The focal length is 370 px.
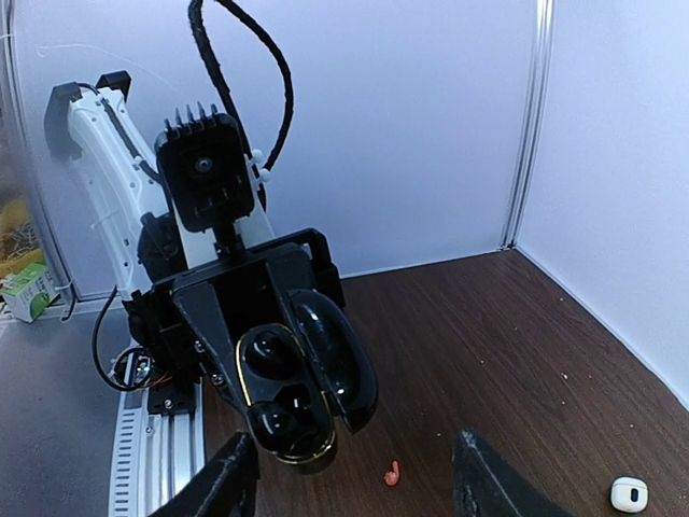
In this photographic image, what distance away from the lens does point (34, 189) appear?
1.542 feet

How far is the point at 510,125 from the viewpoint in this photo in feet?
2.354

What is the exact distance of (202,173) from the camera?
14.2cm

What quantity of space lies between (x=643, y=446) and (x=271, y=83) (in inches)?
31.44

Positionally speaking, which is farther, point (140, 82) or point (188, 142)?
point (140, 82)

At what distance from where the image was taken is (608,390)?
0.449 metres

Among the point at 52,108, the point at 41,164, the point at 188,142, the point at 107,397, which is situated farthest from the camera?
the point at 41,164

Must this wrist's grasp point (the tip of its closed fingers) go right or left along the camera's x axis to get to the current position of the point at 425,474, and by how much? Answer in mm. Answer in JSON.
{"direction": "right", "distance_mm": 87}

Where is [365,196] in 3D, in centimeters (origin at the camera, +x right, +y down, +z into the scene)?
(3.1, -11.6, 70.3)

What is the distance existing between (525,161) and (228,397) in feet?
2.657

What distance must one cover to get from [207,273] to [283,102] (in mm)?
473

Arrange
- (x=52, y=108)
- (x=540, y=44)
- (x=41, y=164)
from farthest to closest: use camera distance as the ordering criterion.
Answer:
(x=540, y=44) → (x=41, y=164) → (x=52, y=108)

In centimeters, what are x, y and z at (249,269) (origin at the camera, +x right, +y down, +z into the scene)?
(-4.8, 0.7, 17.2)

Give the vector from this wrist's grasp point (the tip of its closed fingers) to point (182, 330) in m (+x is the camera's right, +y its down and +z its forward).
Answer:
(-0.088, -0.016, 0.080)

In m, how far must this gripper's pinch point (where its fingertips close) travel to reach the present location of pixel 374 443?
0.361

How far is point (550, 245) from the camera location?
740 millimetres

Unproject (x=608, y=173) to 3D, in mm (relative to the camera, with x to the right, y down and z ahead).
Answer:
(488, -155, 556)

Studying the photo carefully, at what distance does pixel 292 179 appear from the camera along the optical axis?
641 millimetres

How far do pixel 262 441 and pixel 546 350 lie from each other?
1.890 ft

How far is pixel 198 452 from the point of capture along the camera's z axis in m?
0.376

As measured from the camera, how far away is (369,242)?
0.759 meters

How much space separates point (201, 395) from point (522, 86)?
0.840 metres

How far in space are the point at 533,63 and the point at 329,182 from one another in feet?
1.705

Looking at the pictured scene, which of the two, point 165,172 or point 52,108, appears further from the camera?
point 52,108

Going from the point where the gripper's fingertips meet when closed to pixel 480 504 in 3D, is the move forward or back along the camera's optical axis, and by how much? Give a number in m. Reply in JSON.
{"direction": "back", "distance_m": 0.022}

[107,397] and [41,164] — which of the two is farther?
[41,164]

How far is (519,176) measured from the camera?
0.784m
